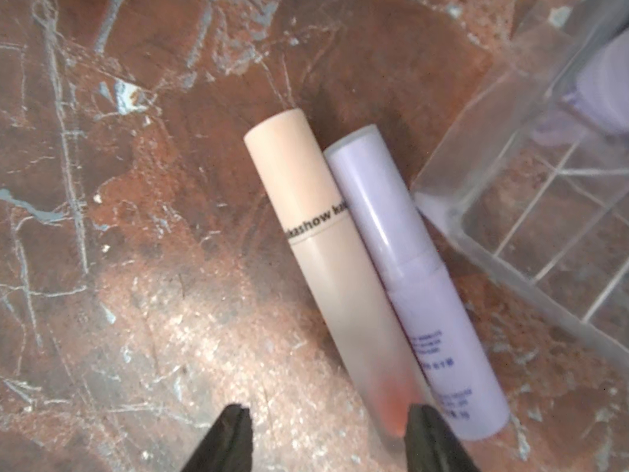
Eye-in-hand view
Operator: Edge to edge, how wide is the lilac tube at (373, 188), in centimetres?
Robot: 1.7 cm.
